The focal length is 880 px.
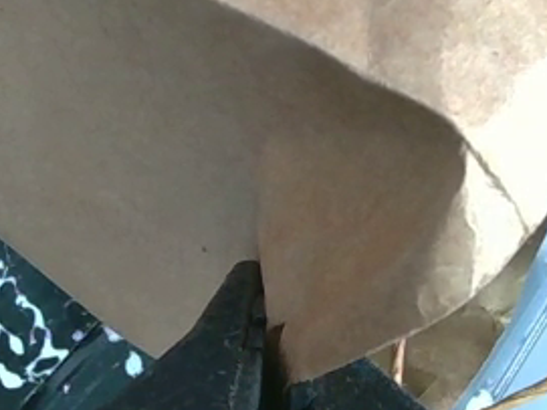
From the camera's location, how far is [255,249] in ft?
0.434

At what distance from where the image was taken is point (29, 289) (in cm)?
49.1

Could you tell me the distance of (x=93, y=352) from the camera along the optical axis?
1.782 ft

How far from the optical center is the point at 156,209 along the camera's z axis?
0.146 meters

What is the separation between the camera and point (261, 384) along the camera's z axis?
3.43 inches

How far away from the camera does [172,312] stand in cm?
17.0

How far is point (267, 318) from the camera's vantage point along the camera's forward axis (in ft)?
0.361

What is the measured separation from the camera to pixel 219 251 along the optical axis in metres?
0.142

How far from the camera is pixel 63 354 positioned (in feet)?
1.719
